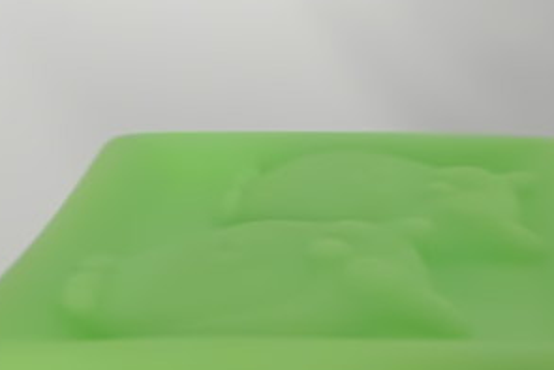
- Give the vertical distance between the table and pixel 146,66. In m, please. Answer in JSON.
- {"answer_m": 0.000}
